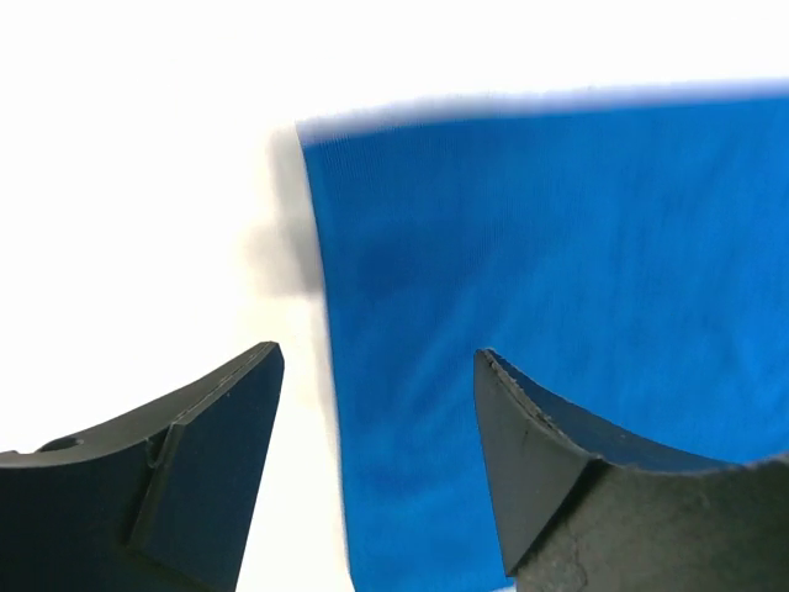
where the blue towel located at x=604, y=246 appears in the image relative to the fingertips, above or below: above
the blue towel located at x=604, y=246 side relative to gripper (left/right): right
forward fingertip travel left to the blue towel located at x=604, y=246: 8.7 cm
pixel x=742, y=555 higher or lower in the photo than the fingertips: lower
